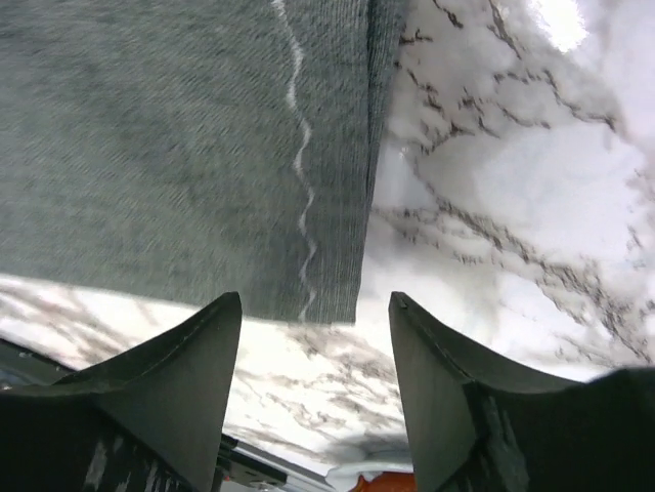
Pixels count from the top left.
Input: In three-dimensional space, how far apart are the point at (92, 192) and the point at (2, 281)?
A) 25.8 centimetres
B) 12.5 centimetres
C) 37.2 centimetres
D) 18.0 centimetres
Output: B
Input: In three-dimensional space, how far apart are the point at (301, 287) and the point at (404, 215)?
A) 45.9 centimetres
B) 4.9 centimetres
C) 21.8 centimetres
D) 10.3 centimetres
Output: B
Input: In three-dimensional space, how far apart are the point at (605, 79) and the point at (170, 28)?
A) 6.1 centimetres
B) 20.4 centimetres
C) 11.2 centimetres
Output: C
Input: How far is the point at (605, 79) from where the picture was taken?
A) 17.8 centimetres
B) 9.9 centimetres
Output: B
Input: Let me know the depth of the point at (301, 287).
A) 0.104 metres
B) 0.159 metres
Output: B
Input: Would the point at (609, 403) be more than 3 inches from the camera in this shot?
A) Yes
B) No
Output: B
